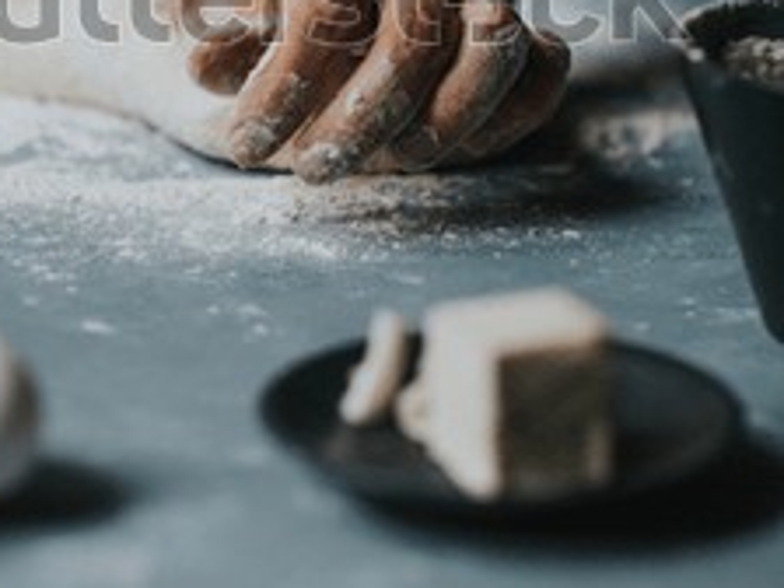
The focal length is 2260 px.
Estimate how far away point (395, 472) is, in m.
0.739
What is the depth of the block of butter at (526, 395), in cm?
70.7
